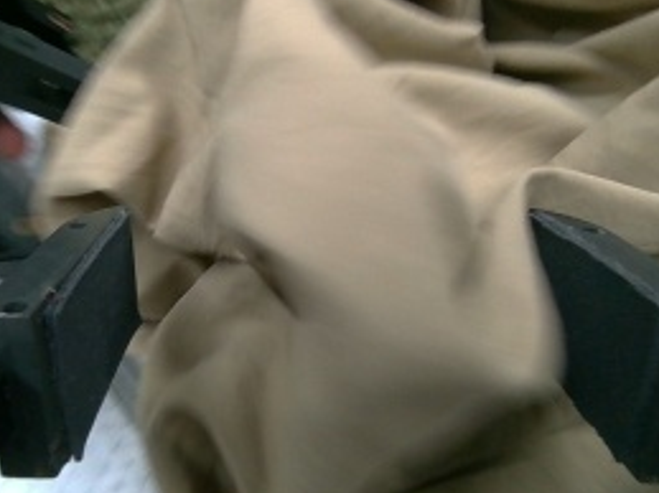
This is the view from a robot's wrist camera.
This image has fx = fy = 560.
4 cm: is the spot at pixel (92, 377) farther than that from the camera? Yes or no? yes
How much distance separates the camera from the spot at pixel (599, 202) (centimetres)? 11.2 cm
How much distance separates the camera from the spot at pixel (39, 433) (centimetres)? 7.0 cm
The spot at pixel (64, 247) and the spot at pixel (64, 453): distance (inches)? 1.2 in
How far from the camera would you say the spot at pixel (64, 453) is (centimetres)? 7.4 cm
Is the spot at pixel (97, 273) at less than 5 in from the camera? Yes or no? yes
